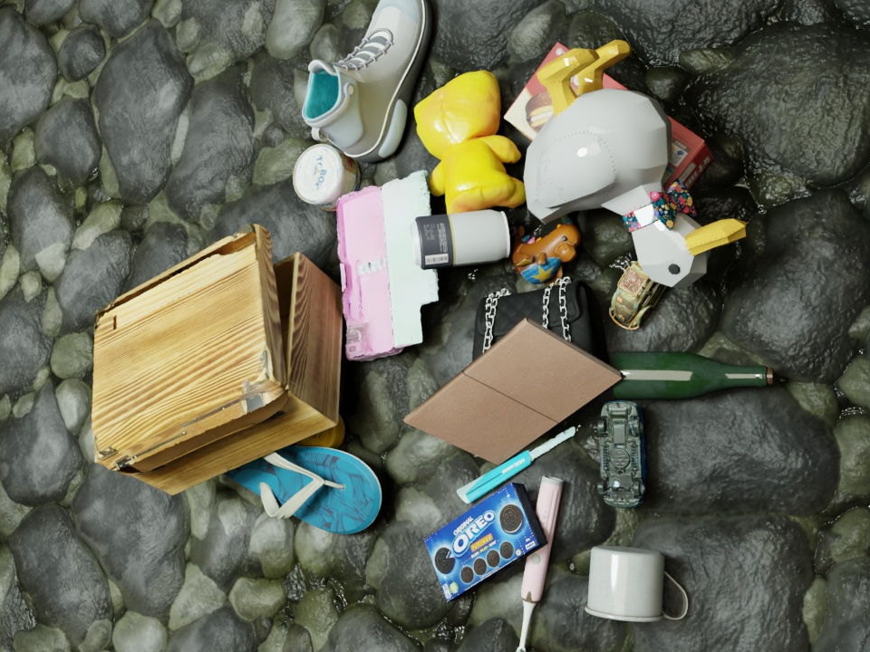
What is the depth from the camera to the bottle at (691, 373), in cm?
91.9
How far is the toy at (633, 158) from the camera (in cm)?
88.5
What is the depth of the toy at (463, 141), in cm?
105.7
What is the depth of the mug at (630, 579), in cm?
90.1
